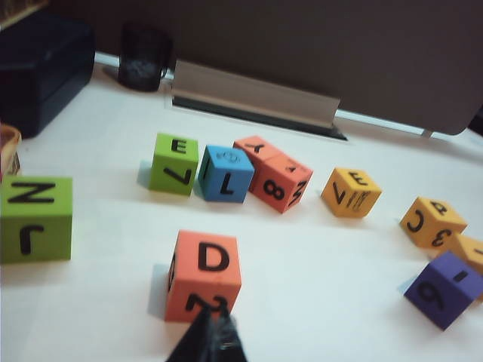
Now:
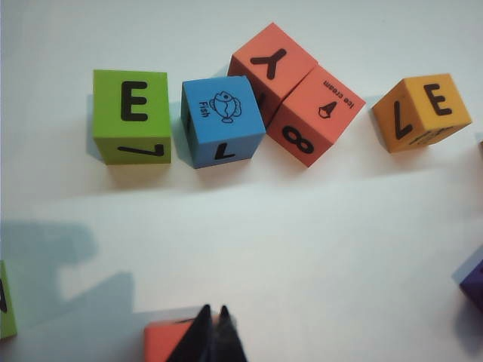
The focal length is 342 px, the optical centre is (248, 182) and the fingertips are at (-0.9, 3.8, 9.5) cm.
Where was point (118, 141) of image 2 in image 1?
[167, 161]
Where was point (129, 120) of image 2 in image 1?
[175, 151]
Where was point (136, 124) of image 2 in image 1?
[179, 153]
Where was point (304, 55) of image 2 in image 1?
[275, 148]
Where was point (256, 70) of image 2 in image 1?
[248, 148]
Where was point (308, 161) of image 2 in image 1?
[281, 207]
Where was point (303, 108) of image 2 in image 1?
[276, 166]
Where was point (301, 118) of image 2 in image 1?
[275, 170]
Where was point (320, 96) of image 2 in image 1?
[286, 164]
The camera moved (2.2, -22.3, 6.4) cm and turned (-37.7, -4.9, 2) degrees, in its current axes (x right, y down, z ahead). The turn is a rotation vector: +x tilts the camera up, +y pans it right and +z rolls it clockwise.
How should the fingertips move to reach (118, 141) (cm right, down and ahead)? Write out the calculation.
Match in image 1: (167, 161)
Lens distortion: small
With the camera's turn undone = (167, 161) rotated by (37.7, 4.9, -2) degrees = (172, -110)
Parallax in y = -110 - 141 = -251 px
Pixels from centre = -110 - 182 = -292 px
Depth = (focal length * move down - pixels from centre * move ahead) / parallax = (342 * (-22.3) - (-292) * 6.4) / (-251) = (-7626.6 - (-1868.8)) / (-251) = -5757.8 / (-251) = 22.9 cm
Right of the camera = (x - centre x) * depth / focal length = (118 - 248) * 22.9 / 342 = -8.7 cm
Down from the camera = (y - centre y) * depth / focal length = (141 - 182) * 22.9 / 342 = -2.7 cm
Offset = (right, down, depth) - fingertips = (-8.7, -2.7, 22.9) - (-0.9, 3.8, 9.5) = (-7.8, -6.5, 13.4) cm
Would the fingertips close on that exact spot? no
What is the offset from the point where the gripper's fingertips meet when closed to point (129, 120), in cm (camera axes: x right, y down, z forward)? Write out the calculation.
Match in image 1: (175, 151)
Lens distortion: small
With the camera's turn undone = (175, 151) rotated by (37.7, 4.9, -2) degrees = (180, -128)
Parallax in y = -128 - 120 = -248 px
Pixels from centre = -128 - 182 = -310 px
Depth = (focal length * move down - pixels from centre * move ahead) / parallax = (342 * (-22.3) - (-310) * 6.4) / (-248) = (-7626.6 - (-1984)) / (-248) = -5642.6 / (-248) = 22.8 cm
Right of the camera = (x - centre x) * depth / focal length = (129 - 248) * 22.8 / 342 = -7.9 cm
Down from the camera = (y - centre y) * depth / focal length = (120 - 182) * 22.8 / 342 = -4.1 cm
Offset = (right, down, depth) - fingertips = (-7.9, -4.1, 22.8) - (-0.9, 3.8, 9.5) = (-7.0, -7.9, 13.3) cm
Would the fingertips close on that exact spot? no
